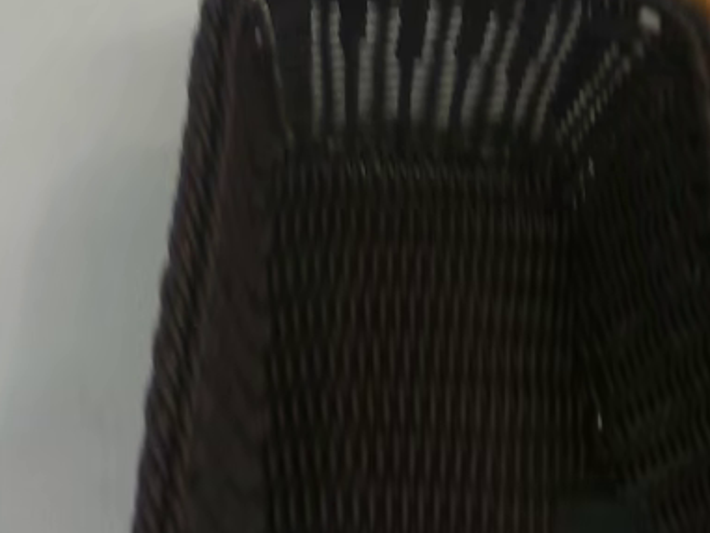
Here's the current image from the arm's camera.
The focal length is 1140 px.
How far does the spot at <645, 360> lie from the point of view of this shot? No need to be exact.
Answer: The camera sees the spot at <645, 360> at a depth of 430 mm.
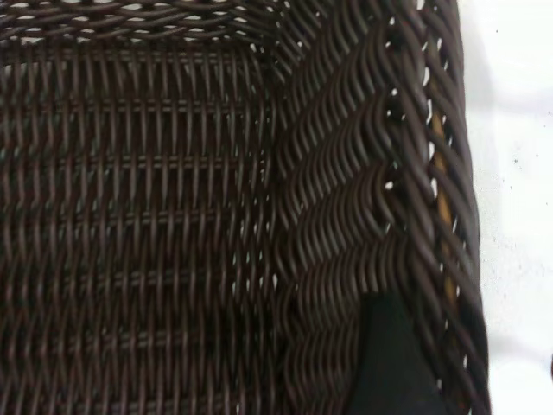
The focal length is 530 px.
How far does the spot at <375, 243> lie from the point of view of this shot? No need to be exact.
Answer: The camera sees the spot at <375, 243> at a depth of 150 mm.
